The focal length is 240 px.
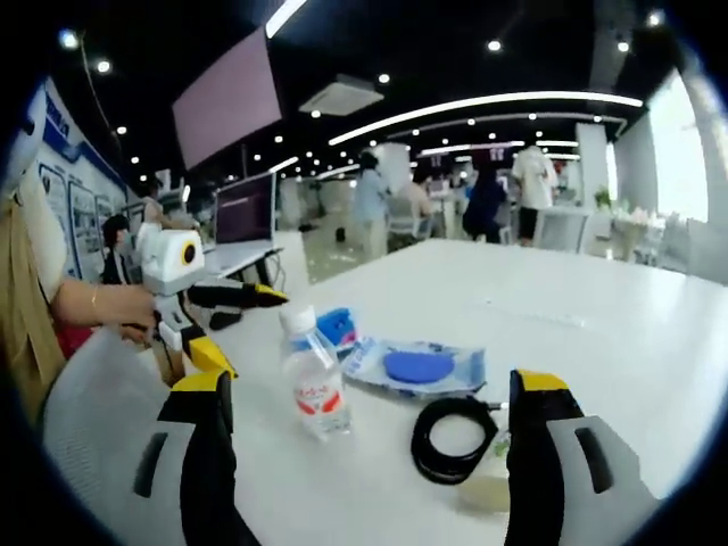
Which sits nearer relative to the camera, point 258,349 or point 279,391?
point 279,391

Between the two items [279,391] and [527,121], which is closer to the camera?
[279,391]

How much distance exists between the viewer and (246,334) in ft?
1.60

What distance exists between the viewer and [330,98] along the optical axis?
8.663 feet

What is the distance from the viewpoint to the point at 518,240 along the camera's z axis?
2.24m

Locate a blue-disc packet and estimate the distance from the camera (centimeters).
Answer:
[415, 365], 33.6 centimeters

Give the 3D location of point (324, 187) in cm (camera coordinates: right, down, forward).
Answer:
(-100.2, -183.8, 519.9)

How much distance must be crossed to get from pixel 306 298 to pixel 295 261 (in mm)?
1517

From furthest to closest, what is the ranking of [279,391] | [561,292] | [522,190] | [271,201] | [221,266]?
1. [522,190]
2. [271,201]
3. [221,266]
4. [561,292]
5. [279,391]

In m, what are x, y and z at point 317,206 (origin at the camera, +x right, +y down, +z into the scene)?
(-1.163, -1.408, 5.298)

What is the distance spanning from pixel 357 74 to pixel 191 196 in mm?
3789

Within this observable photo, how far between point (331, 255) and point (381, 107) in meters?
2.97

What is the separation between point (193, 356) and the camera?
16.3 centimetres

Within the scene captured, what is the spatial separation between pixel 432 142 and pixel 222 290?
6.25 m

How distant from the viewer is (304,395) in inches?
7.79

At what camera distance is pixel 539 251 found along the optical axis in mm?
831

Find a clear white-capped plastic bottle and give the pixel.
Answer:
(312, 378)

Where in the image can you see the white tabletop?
(592,307)

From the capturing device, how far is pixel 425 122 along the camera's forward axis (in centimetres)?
467.2

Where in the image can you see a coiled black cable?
(453, 437)

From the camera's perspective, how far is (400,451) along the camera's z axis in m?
0.21
